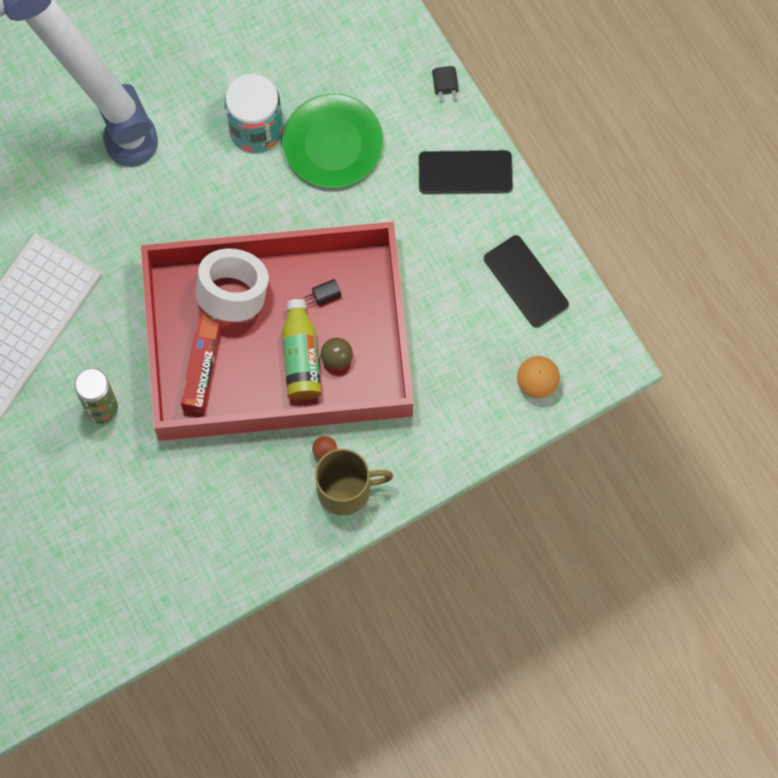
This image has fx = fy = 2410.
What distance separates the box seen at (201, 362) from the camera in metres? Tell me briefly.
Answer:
Maybe 3.76 m.
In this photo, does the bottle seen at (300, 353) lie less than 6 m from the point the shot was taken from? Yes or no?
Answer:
Yes.
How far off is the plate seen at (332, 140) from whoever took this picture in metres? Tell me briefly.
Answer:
About 3.91 m.
